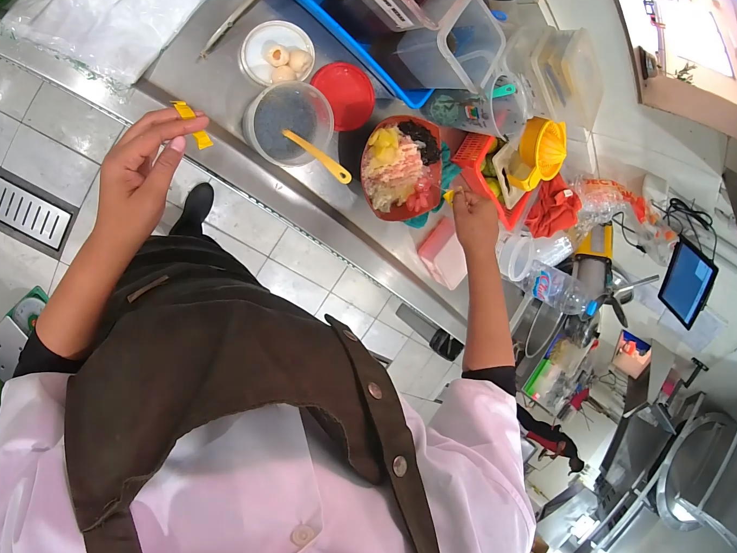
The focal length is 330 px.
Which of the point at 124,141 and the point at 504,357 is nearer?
the point at 124,141

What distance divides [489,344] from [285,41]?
0.49m

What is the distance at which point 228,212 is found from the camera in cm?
117.1

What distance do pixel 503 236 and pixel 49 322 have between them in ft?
2.53

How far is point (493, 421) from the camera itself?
328 mm

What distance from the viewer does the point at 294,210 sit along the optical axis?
0.50 meters

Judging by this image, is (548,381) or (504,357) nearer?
(504,357)

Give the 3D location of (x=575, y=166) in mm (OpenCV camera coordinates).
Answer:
(576, -301, 747)

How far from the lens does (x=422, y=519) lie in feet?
0.55

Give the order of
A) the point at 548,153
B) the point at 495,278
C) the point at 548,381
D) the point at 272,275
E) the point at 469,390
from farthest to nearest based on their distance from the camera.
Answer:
the point at 548,381, the point at 272,275, the point at 548,153, the point at 495,278, the point at 469,390

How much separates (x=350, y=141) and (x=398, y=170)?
8.8 centimetres

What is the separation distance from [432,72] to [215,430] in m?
0.47

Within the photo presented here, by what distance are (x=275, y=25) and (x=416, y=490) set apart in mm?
536

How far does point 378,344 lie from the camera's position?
2.04 metres

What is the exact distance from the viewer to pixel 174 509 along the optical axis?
0.381ft

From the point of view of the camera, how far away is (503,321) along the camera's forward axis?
0.42 metres

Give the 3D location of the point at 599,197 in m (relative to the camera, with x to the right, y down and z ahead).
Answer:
(0.645, -0.221, 0.735)

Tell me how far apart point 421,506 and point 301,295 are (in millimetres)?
1406

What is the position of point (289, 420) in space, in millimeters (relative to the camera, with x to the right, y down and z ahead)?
(-44, 84, 177)

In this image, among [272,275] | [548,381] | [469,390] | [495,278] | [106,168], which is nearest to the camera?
[106,168]

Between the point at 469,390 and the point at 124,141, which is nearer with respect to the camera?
the point at 124,141

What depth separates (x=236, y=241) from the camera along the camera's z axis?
4.232 ft

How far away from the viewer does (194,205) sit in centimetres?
105.7
